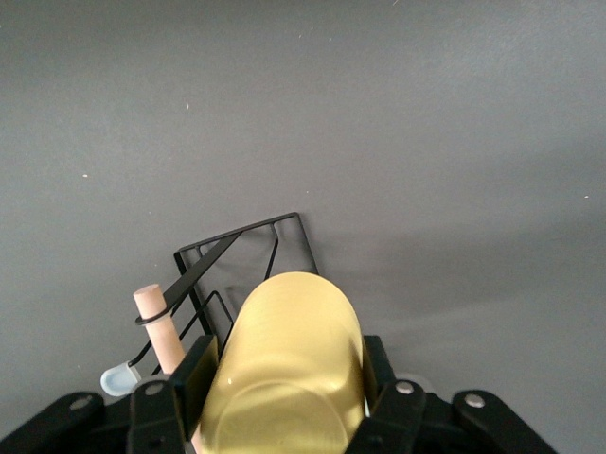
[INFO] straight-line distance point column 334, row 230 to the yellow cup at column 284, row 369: 24.8cm
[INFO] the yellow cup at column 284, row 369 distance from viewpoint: 12.0cm
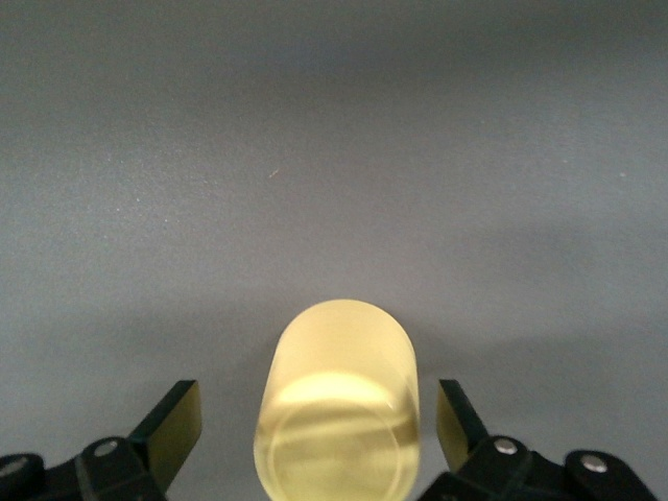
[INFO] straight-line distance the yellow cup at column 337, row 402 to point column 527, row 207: 14.5cm
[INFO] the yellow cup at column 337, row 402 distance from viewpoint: 13.4cm
